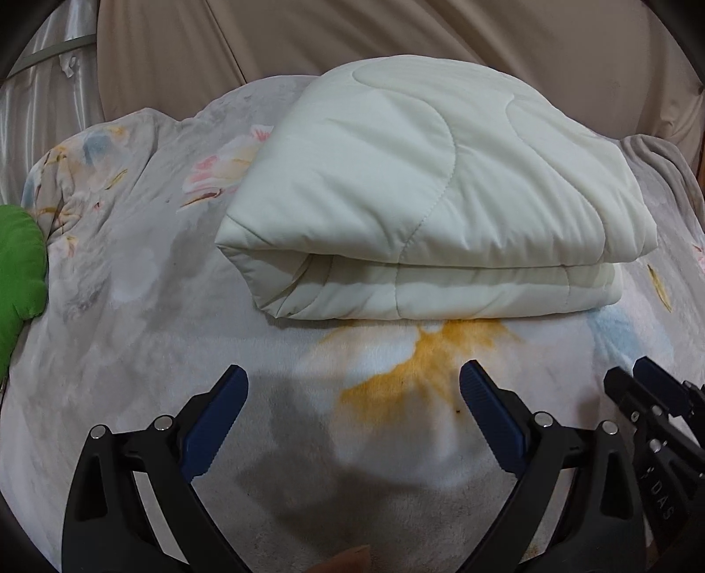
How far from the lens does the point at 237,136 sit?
1.174 ft

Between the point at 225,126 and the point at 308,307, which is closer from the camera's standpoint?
the point at 308,307

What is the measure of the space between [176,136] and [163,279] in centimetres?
40.8

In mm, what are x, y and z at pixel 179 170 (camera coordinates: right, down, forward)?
(-268, -181, 333)

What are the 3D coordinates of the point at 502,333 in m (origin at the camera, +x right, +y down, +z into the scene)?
(0.087, 0.026, 0.139)

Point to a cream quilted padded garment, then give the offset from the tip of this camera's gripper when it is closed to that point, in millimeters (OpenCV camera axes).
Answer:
[432,198], offset (32, -70, -30)

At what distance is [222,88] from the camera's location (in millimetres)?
436

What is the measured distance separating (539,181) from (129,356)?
0.836 ft

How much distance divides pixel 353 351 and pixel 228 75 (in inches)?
24.62

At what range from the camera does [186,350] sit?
0.461ft

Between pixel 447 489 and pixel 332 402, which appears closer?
pixel 447 489

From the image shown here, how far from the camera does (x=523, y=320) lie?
0.470ft

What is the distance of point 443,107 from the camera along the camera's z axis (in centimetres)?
10.8

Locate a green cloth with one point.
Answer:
(17, 260)

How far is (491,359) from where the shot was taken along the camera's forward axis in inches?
5.06

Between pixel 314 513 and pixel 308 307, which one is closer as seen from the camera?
pixel 314 513

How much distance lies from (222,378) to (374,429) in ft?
0.227

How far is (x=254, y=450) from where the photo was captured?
0.340 feet

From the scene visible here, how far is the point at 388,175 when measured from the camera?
10.1cm
